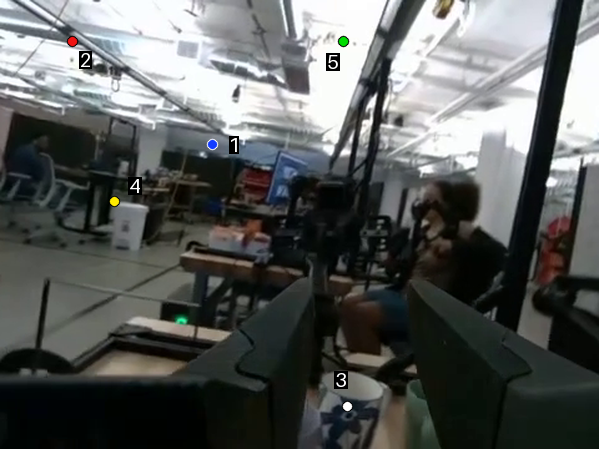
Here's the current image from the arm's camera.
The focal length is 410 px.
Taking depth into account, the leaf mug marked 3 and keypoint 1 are 5.45 metres apart.
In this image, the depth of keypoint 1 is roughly 5.64 metres.
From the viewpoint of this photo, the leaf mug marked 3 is 0.49 metres away.
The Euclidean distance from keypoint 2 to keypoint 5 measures 3.32 metres.
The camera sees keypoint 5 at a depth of 3.85 metres.
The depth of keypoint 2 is 4.95 metres.
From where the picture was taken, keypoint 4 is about 5.61 metres away.
